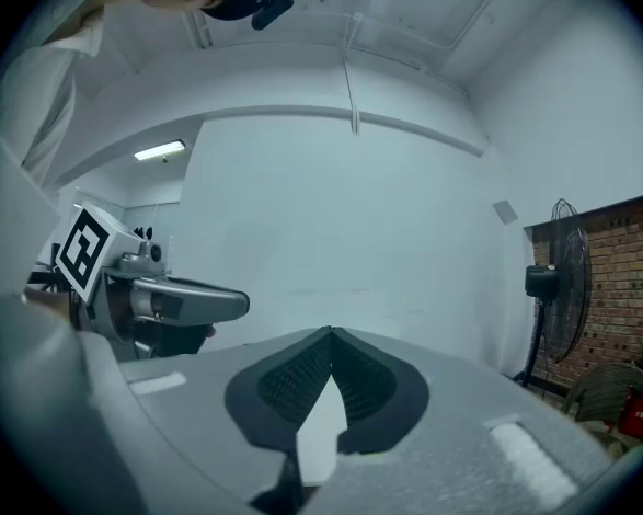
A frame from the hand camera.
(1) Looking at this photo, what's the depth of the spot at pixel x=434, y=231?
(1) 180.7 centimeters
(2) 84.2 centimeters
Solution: 2
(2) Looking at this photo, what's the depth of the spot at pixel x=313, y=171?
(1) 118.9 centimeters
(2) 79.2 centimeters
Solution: 2
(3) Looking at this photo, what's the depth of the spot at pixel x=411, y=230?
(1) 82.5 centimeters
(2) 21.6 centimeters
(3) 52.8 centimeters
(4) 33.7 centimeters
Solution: 1
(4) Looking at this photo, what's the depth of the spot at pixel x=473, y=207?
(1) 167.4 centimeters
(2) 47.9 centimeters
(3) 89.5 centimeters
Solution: 3
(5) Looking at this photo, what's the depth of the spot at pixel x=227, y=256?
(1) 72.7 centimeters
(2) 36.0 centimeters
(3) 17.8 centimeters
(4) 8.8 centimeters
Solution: 1
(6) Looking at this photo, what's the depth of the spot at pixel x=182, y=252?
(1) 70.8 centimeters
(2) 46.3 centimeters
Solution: 1
